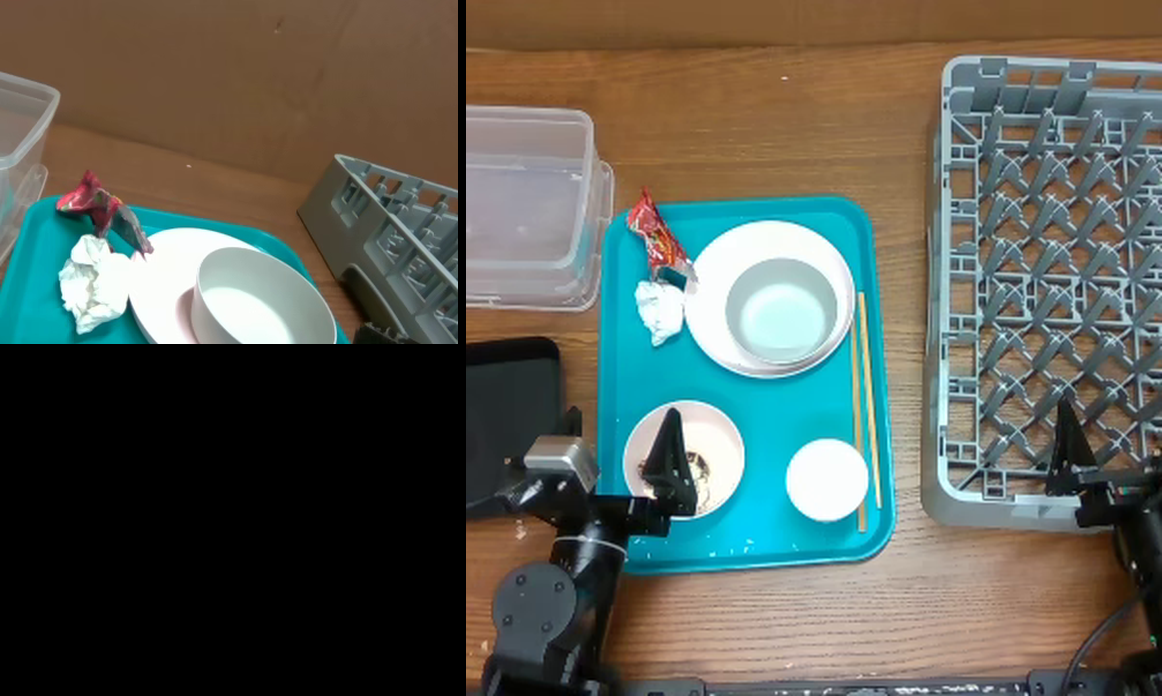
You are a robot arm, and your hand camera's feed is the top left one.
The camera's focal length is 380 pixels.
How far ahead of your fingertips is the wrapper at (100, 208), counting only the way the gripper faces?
about 21.5 cm
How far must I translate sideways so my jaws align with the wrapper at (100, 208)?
left by 6.4 cm
